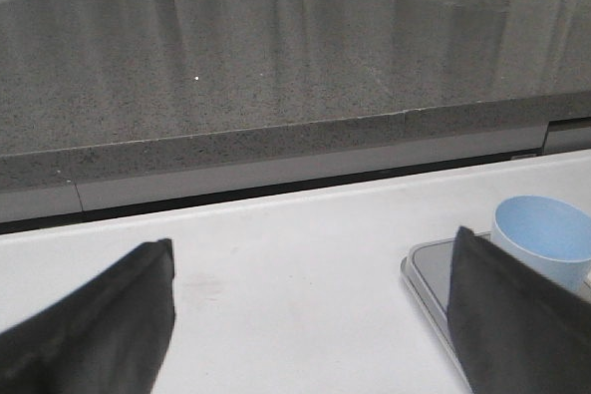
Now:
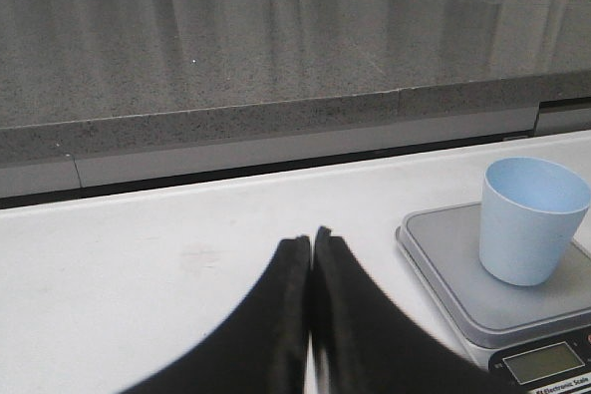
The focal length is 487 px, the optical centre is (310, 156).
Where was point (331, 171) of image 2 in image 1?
[335, 192]
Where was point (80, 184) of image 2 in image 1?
[81, 208]
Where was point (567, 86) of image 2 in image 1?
[577, 105]
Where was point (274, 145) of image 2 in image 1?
[278, 167]
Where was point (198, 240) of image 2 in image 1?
[201, 270]
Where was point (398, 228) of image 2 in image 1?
[404, 260]
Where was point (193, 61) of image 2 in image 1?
[196, 78]
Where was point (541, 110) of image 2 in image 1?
[550, 128]
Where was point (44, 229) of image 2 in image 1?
[45, 257]
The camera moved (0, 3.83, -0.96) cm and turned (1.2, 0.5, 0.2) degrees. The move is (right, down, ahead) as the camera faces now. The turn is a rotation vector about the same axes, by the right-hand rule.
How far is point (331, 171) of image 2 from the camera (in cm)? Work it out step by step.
Same point in image 1: (335, 192)
Lens distortion: small
With the camera's turn undone = (335, 192) rotated by (-1.2, -0.5, -0.2) degrees = (331, 202)
Parallax in y = 202 − 171 = 31 px
Pixels from centre = 202 − 156 = 46 px
Depth = (focal length × move down − pixels from centre × move ahead) ÷ parallax = (487 × 3.83 − 46 × (-0.96)) ÷ 31 = (1865.21 − (-44.16)) ÷ 31 = 1909.37 ÷ 31 = 61.6 cm
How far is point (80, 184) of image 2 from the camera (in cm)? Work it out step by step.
Same point in image 1: (81, 208)
Lens distortion: small
With the camera's turn undone = (81, 208) rotated by (-1.2, -0.5, -0.2) degrees = (75, 219)
Parallax in y = 219 − 184 = 35 px
Pixels from centre = 219 − 156 = 63 px
Depth = (focal length × move down − pixels from centre × move ahead) ÷ parallax = (487 × 3.83 − 63 × (-0.96)) ÷ 35 = (1865.21 − (-60.48)) ÷ 35 = 1925.69 ÷ 35 = 55.0 cm
